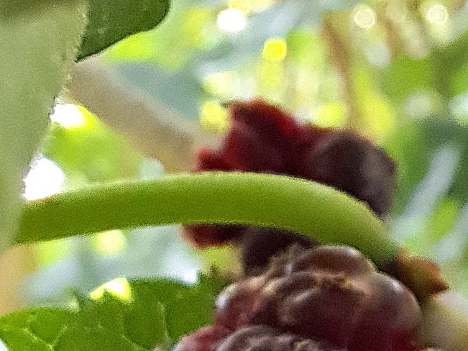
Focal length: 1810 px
**Let's figure out how wide the curved green stem seen at [210, 206] is. Tell me briefly.**
0.2 centimeters

